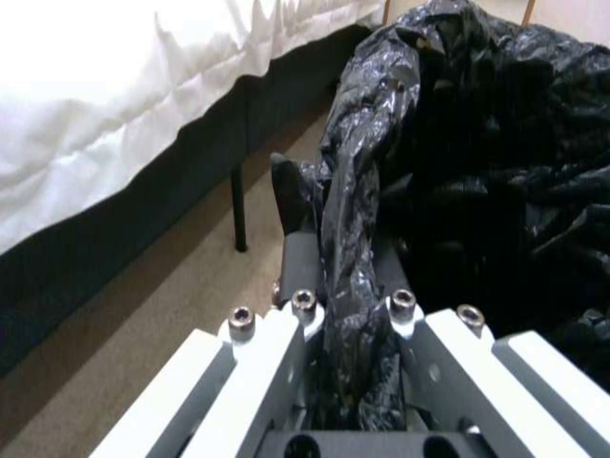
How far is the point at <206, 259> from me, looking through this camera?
27.1 in
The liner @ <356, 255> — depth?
3.9 in
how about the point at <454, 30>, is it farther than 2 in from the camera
Yes
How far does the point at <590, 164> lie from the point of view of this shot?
6.3 in
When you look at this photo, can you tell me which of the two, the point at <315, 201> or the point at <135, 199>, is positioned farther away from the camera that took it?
The point at <135, 199>
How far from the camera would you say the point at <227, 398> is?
2.9 in
